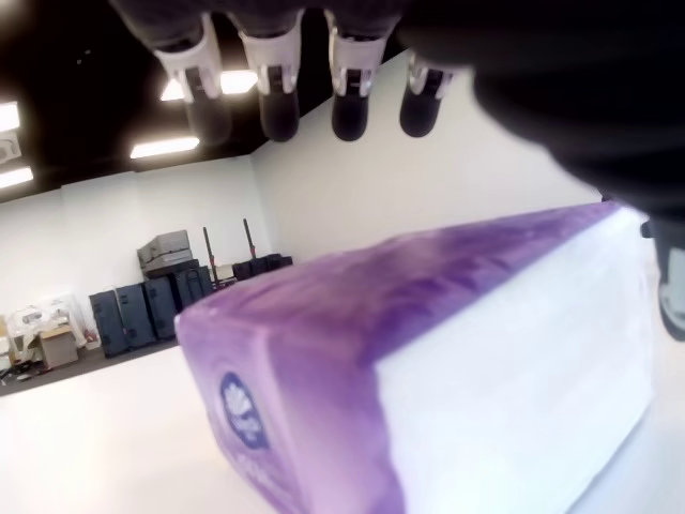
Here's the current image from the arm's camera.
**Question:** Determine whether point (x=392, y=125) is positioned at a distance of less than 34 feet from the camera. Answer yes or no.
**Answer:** Yes.

